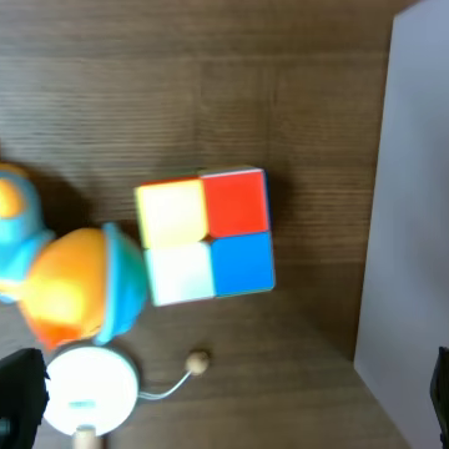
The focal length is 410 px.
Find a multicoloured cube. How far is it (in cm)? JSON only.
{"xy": [203, 211], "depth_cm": 16.0}
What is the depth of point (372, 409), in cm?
24.8
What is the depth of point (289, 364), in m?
0.23
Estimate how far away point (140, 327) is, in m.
0.22
